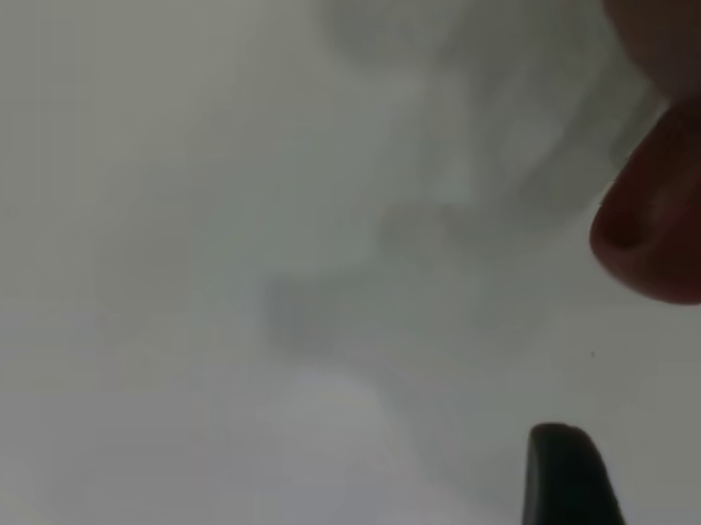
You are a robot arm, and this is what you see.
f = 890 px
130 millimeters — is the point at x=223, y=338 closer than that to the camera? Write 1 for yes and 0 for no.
0
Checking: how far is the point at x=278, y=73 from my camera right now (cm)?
18.3
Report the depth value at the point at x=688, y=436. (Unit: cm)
19.0
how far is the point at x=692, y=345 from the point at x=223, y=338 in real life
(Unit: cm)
10.0
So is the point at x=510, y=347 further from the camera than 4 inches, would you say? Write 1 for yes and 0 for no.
1
